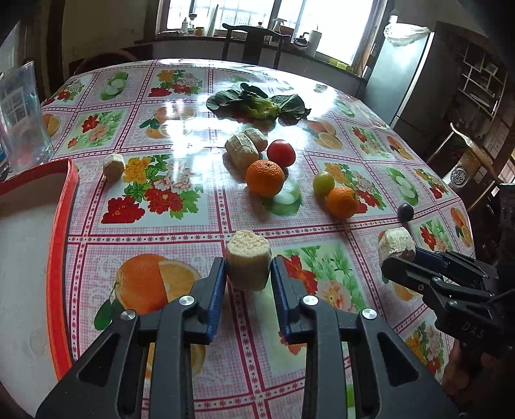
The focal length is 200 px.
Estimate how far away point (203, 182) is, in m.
0.183
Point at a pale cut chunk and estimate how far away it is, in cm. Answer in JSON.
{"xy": [248, 255], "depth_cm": 10.2}
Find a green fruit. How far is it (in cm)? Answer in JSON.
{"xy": [323, 183], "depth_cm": 19.4}
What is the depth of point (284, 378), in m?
0.091
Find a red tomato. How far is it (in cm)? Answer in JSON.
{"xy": [281, 152], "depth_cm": 20.6}
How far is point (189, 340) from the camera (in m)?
0.061
